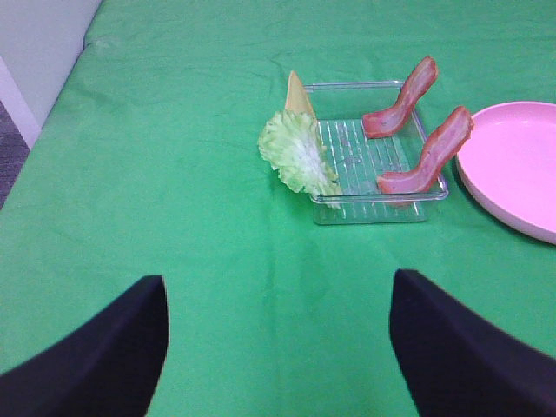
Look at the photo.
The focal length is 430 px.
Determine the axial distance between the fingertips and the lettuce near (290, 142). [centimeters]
32.7
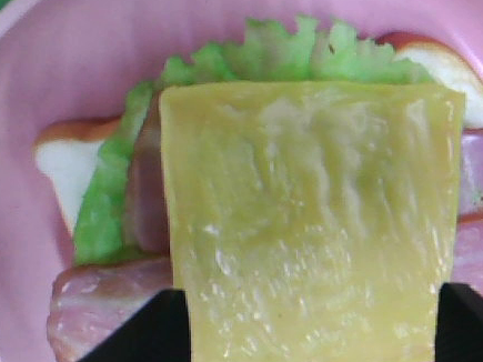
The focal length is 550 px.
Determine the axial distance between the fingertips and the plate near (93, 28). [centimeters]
4.0
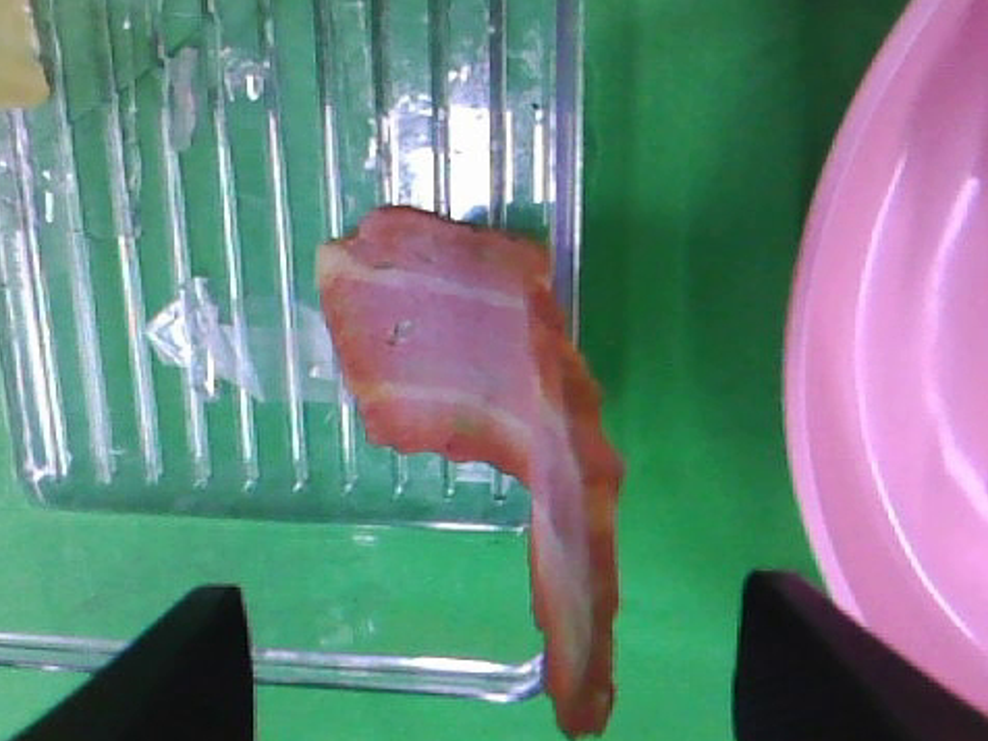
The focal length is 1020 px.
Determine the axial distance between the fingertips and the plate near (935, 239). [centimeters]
7.8
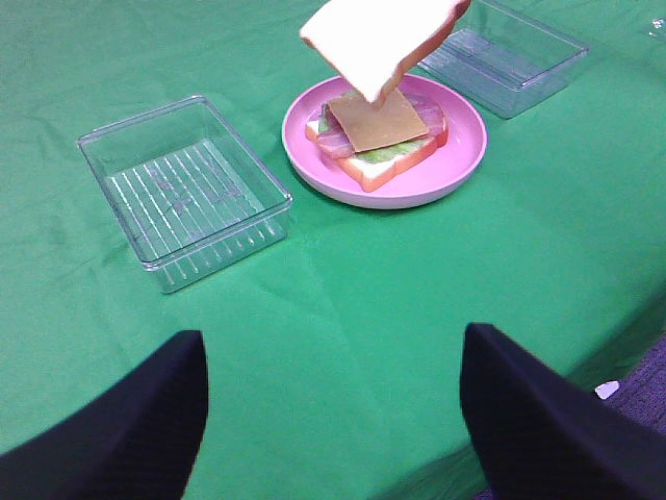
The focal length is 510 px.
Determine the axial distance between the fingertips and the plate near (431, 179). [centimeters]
40.0
